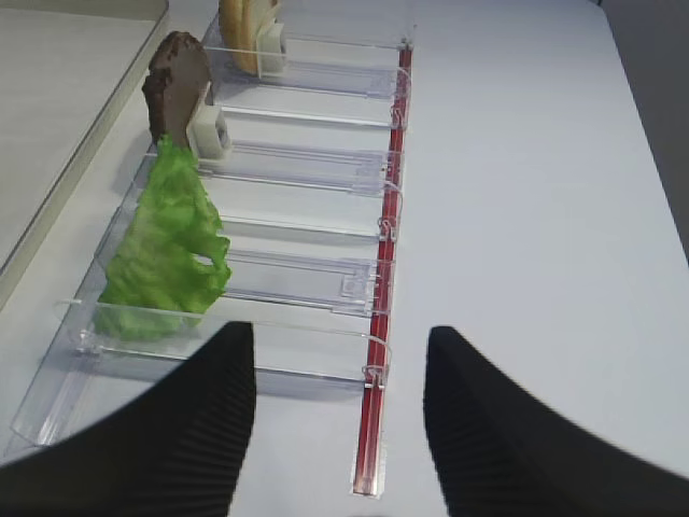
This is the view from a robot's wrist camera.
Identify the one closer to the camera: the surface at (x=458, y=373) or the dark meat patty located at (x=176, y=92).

The surface at (x=458, y=373)

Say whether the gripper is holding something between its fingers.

No, the gripper is empty.

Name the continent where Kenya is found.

Africa

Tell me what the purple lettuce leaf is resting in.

The lettuce is green, and it's in a clear rack.

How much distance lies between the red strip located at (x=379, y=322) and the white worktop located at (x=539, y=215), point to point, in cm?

Approximately 14.8 cm

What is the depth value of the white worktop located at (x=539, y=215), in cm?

Approximately 37.8 cm

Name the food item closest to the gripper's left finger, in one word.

Lettuce

